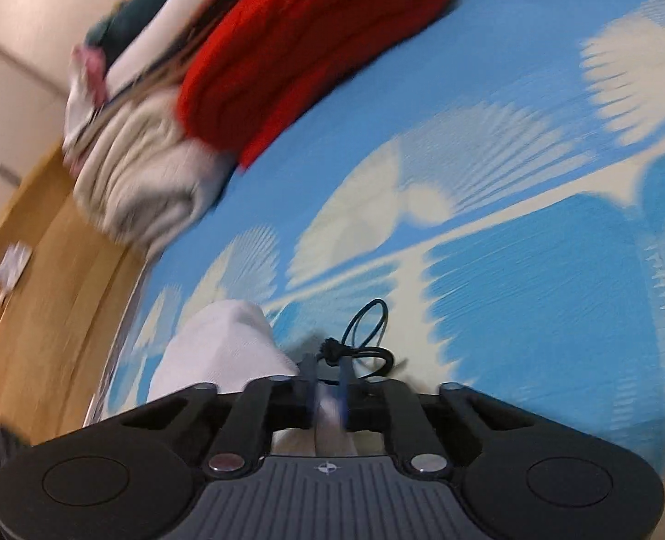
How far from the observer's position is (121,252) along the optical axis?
3.561ft

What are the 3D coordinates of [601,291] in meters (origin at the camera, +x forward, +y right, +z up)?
(0.115, 0.116, -0.008)

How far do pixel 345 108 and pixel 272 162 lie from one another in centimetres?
17.9

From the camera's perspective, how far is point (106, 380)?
82.5 cm

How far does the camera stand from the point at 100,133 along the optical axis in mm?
758

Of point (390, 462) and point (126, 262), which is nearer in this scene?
point (390, 462)

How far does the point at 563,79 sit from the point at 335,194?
240mm

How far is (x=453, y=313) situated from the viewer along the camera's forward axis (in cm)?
17.0

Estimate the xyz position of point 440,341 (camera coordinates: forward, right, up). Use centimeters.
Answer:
(16.7, 5.5, -3.6)

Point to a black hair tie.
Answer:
(364, 338)

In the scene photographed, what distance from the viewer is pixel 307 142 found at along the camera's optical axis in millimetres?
503

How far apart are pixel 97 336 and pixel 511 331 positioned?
1201 mm

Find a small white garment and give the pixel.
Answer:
(222, 347)

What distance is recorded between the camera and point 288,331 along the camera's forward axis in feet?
0.90

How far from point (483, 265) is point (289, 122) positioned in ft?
1.87

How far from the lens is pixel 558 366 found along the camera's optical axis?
11.5 cm

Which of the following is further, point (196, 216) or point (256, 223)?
point (196, 216)

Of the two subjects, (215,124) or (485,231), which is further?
(215,124)

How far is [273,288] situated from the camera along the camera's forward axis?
0.33 meters
